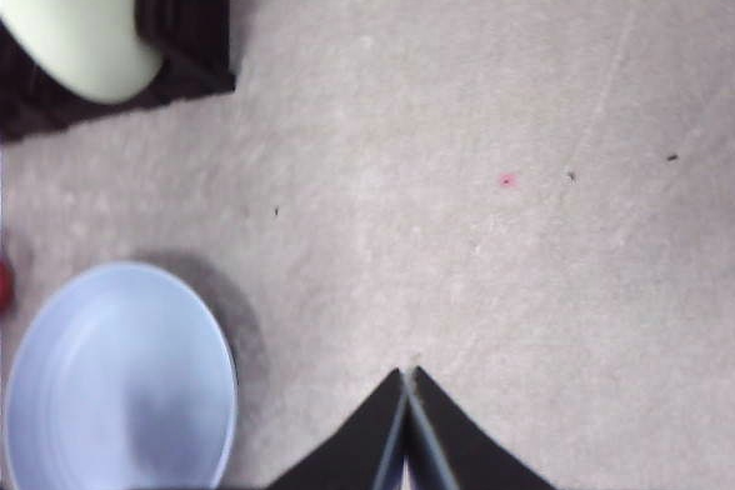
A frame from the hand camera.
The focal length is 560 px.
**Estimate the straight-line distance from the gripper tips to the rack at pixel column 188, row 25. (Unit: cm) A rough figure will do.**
Measured from the fingertips, the rack at pixel column 188, row 25 is 35 cm away.

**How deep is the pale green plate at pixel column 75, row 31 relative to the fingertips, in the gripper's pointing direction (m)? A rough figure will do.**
The pale green plate at pixel column 75, row 31 lies ahead of the gripper tips, along the gripper axis, by 0.22 m.

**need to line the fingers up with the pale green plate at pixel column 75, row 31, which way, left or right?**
Horizontally, the pale green plate at pixel column 75, row 31 is offset from the gripper to the left.

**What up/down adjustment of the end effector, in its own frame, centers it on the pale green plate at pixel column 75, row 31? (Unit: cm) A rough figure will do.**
The up/down move of the end effector in its own frame that lines it up with the pale green plate at pixel column 75, row 31 is 8 cm up.

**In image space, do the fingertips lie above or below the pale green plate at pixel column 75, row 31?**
In the image, the fingertips are below the pale green plate at pixel column 75, row 31.

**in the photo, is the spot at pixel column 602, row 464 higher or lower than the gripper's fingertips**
The spot at pixel column 602, row 464 is lower in the photo.

